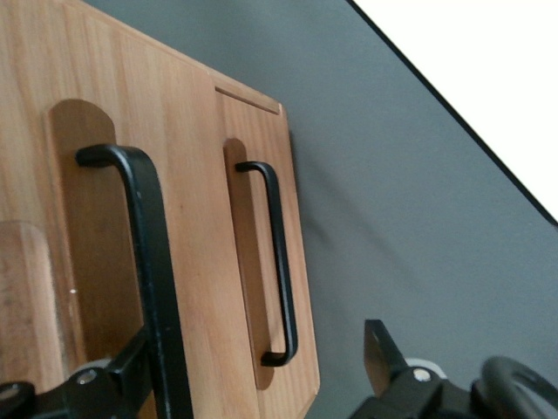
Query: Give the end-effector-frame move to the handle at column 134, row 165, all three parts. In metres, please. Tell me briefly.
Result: 0.045 meters to the left, 0.073 meters up and 0.023 meters back.
